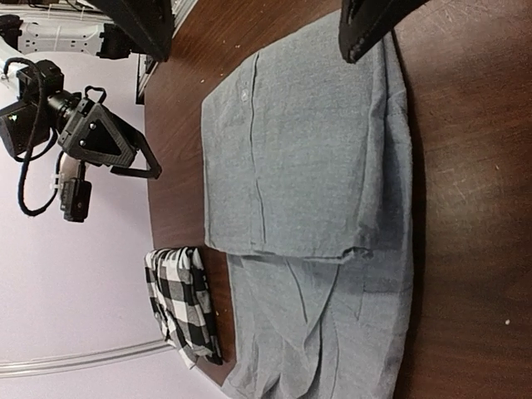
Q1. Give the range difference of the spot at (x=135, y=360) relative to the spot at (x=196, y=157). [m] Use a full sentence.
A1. In this image, the spot at (x=135, y=360) is behind the spot at (x=196, y=157) by roughly 0.167 m.

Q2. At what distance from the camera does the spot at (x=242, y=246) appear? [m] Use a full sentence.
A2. Seen from the camera, the spot at (x=242, y=246) lies at a depth of 0.279 m.

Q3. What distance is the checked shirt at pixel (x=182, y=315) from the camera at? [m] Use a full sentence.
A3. From the viewpoint of this photo, the checked shirt at pixel (x=182, y=315) is 0.419 m away.

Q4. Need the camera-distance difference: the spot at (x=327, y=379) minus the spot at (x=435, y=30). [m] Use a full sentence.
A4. The range offset of the spot at (x=327, y=379) beyond the spot at (x=435, y=30) is 0.052 m.

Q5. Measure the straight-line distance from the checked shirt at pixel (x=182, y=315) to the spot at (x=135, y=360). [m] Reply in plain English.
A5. Straight-line distance, the checked shirt at pixel (x=182, y=315) to the spot at (x=135, y=360): 0.358 m.

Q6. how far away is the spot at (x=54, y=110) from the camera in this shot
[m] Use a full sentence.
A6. The camera is separated from the spot at (x=54, y=110) by 0.293 m.

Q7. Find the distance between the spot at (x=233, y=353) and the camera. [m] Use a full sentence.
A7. The camera depth at the spot at (x=233, y=353) is 0.366 m.

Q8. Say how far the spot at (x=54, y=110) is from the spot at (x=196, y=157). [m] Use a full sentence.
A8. The Euclidean distance from the spot at (x=54, y=110) to the spot at (x=196, y=157) measures 0.226 m.

